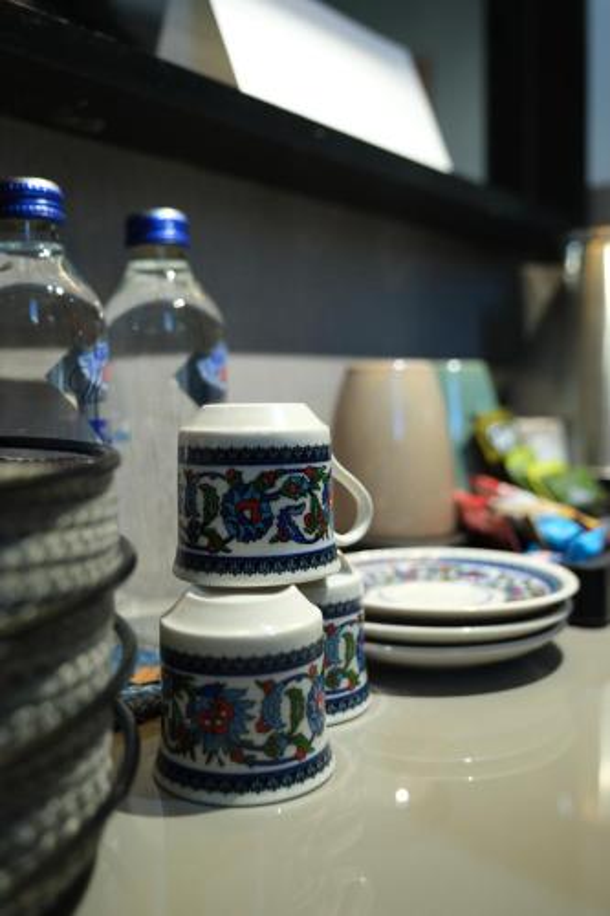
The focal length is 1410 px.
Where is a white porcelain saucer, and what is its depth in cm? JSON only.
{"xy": [458, 585], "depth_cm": 69.2}
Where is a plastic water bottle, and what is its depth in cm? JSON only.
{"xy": [158, 391], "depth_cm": 68.7}
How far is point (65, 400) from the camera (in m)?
0.62
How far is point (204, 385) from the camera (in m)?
0.68
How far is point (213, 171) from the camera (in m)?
0.78
